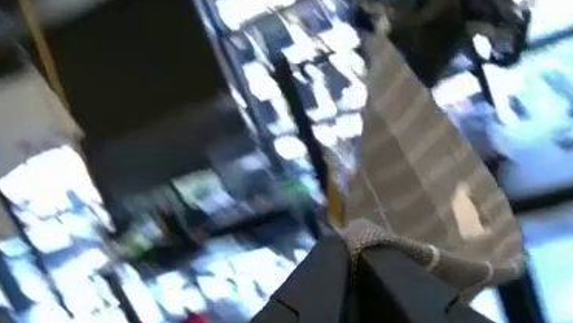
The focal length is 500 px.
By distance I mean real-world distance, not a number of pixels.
Please give distance of the spot at pixel column 99, row 275 from the spot at pixel column 250, row 37. Reply in plain English.
Answer: I get 1.75 m.
the depth at the spot at pixel column 31, row 169? Reply in plain English.
Answer: About 3.30 m.
I'd like the distance from the camera to the spot at pixel column 115, row 152. Reply in plain English.
Answer: The spot at pixel column 115, row 152 sits about 3.19 m away.
Compute the depth of the spot at pixel column 51, row 260 in camera coordinates. Reply in plain English.
Answer: About 3.23 m from the camera.
At what distance from the camera does the spot at pixel column 250, row 37 appear? Reply in plain English.
Answer: It's about 2.98 m away.
Does the spot at pixel column 23, row 22 sit beyond the 6 m mark from the camera? Return a boolean.
Answer: False
Between the spot at pixel column 51, row 260 and the spot at pixel column 31, row 169, how far is it? Reply in plain English.
Answer: About 0.61 m, straight-line.
